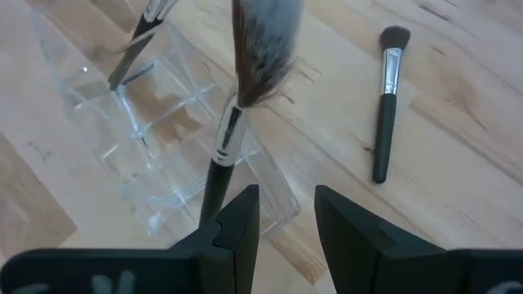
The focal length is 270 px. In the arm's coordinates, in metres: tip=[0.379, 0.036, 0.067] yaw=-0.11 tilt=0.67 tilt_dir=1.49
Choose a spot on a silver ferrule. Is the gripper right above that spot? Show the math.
Silver ferrule: pixel (393, 52)
Going straight down, the gripper lands at: (279, 210)
Offset right in the image ≈ 0.096 m
Offset up in the image ≈ 0.128 m
Image right, in the arm's axes = (cos(yaw), sin(yaw)) = (cos(-0.11), sin(-0.11)) = (0.994, -0.110)
Image up, in the arm's axes = (-sin(yaw), cos(yaw)) = (0.110, 0.994)
Move = offset right × image right + offset up × image up = 0.096 × (0.994, -0.110) + 0.128 × (0.110, 0.994) = (0.110, 0.117) m
Goal = tip + move = (0.379, 0.036) + (0.110, 0.117) = (0.489, 0.153) m
Length of the move = √(0.110² + 0.117²) = 0.161 m
Lined up (within 0.02 m)? 0.161 ≥ 0.02, so no
